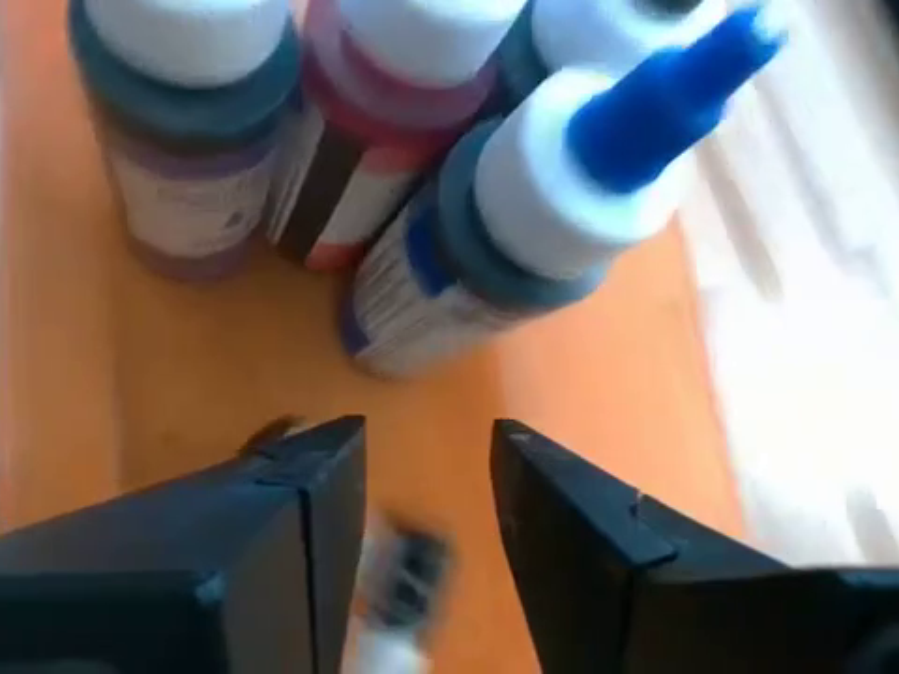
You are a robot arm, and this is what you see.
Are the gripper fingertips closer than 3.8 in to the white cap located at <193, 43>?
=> Yes
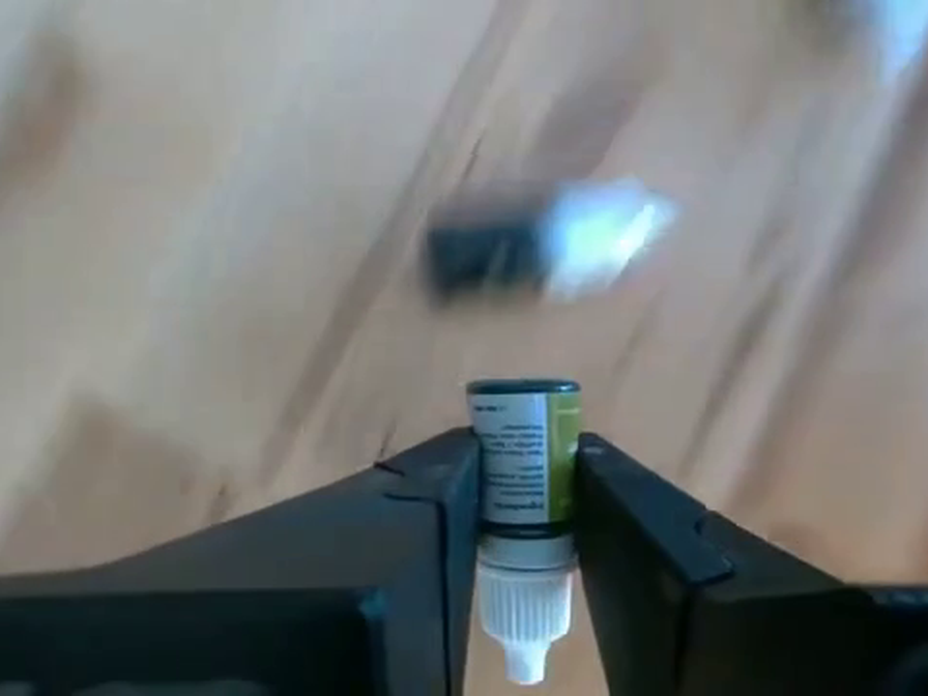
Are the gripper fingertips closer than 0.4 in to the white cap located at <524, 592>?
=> No
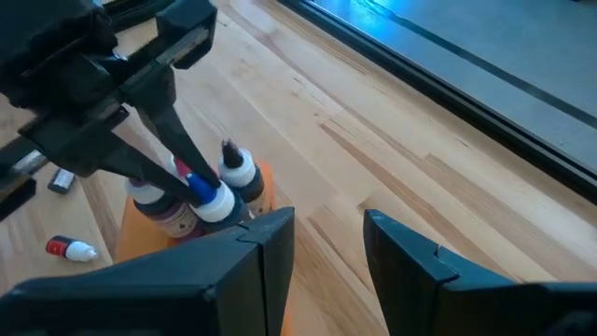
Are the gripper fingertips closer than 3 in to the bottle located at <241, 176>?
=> No
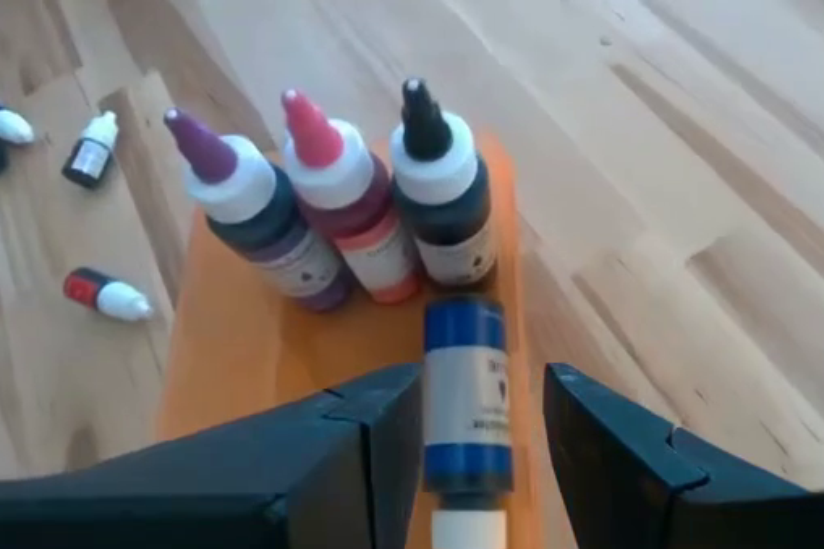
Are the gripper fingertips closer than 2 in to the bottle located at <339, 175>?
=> No
